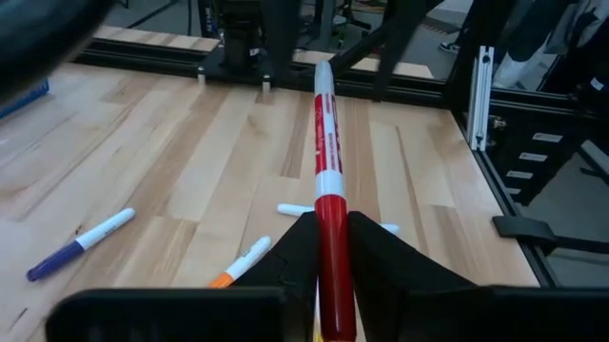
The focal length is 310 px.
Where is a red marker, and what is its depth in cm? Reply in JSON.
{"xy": [337, 303], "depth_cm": 8.6}
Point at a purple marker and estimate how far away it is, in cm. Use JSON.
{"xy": [86, 241], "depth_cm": 25.8}
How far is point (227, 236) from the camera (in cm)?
28.7
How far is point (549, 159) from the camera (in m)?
0.545
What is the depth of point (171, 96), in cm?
46.9
